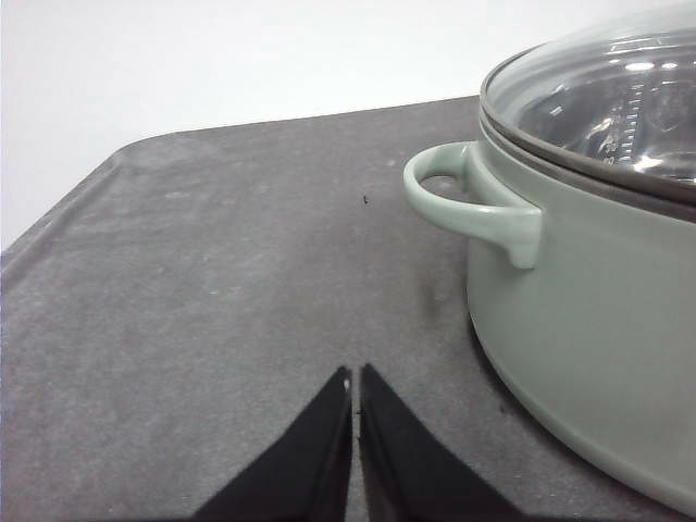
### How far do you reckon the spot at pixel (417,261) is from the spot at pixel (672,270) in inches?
9.6

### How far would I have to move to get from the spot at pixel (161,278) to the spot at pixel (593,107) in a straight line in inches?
13.3

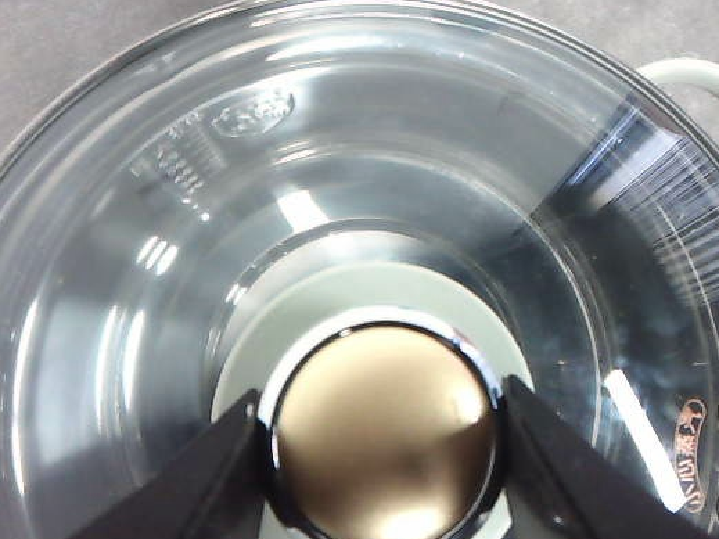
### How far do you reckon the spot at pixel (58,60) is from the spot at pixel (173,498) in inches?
12.0

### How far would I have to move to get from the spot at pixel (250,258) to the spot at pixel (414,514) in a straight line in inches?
6.4

